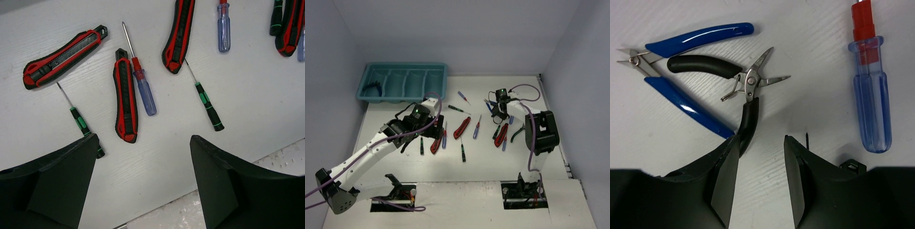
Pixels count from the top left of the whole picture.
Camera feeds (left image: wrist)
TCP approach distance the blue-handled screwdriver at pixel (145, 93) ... 15.2cm
